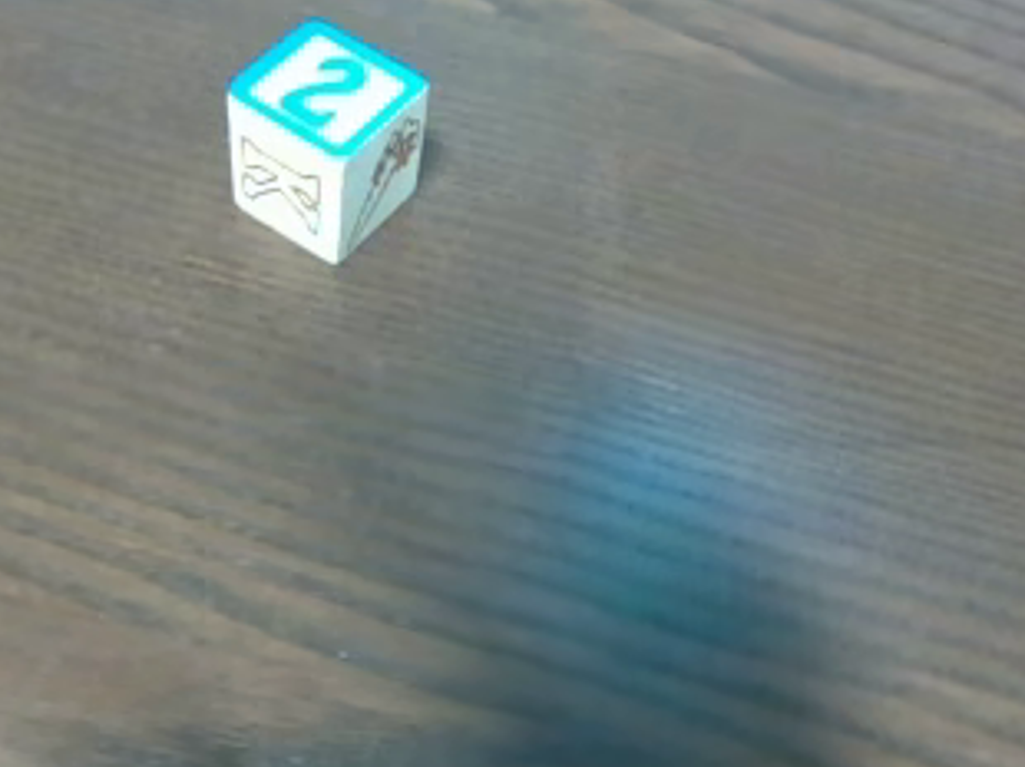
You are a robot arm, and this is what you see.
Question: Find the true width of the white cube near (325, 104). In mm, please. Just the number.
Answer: 43

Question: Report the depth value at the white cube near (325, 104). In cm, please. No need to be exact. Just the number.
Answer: 21

